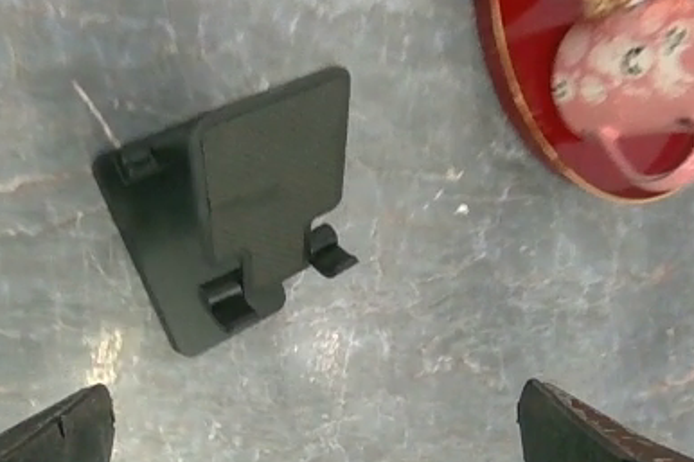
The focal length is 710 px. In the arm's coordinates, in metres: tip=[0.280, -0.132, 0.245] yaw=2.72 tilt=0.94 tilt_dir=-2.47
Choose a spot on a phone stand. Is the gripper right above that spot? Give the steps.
Phone stand: at (259, 178)
Where the gripper would land: (68, 321)
Error right in the image ≈ 0.045 m
Error up in the image ≈ 0.059 m
Image right, in the arm's axes = (cos(yaw), sin(yaw)) = (cos(2.72), sin(2.72)) = (-0.912, 0.409)
Image up, in the arm's axes = (-sin(yaw), cos(yaw)) = (-0.409, -0.912)
Move = error right × image right + error up × image up = 0.045 × (-0.912, 0.409) + 0.059 × (-0.409, -0.912) = (-0.065, -0.035) m
New position = tip + move = (0.280, -0.132) + (-0.065, -0.035) = (0.215, -0.167) m
Distance to move = √((-0.065)² + (-0.035)²) = 0.074 m
Lined up (within 0.02 m)? 0.074 ≥ 0.02, so no
